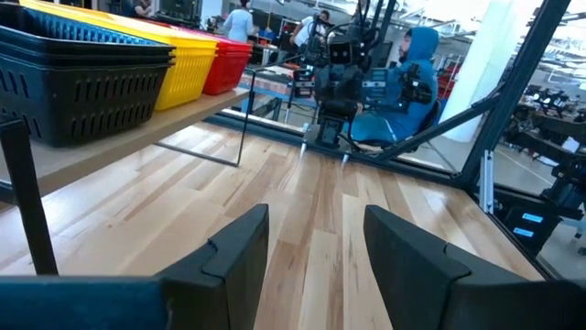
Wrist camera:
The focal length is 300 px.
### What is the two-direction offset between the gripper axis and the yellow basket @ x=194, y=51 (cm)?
Left by 11.5 cm and up by 6.4 cm.

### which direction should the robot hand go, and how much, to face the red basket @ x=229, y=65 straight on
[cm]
Left by 10.3 cm and up by 4.8 cm.

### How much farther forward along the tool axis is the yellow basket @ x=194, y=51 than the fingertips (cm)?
Approximately 23.0 cm.

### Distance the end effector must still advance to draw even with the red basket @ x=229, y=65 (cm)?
Approximately 33.8 cm.

